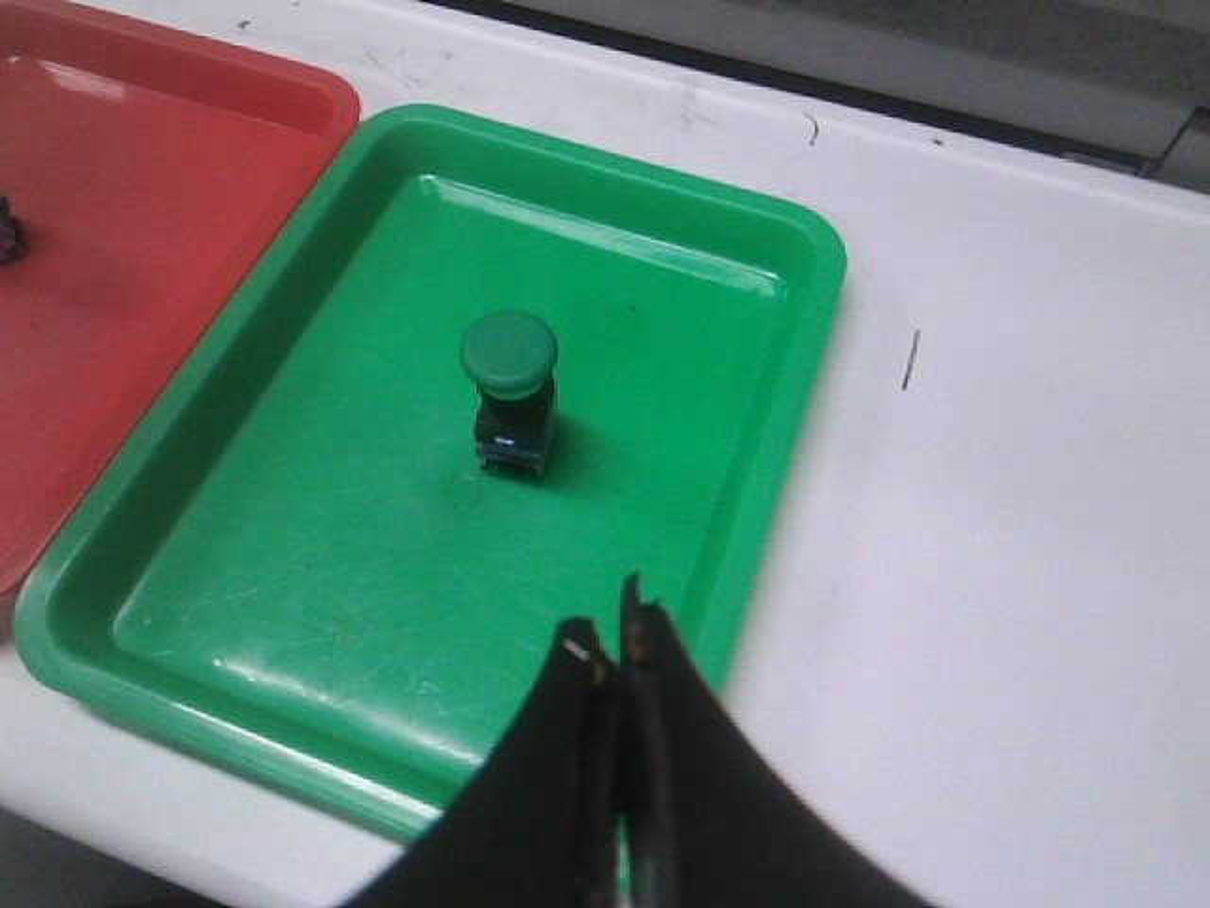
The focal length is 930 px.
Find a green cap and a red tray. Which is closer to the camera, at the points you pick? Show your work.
Green cap: at (511, 349), depth ≈ 35.4 cm
Red tray: at (161, 150), depth ≈ 50.7 cm
Comparison: 35.4 < 50.7
Closer to the camera: green cap
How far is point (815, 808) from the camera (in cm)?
34.5
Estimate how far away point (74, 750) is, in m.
0.346
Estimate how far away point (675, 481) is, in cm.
41.1
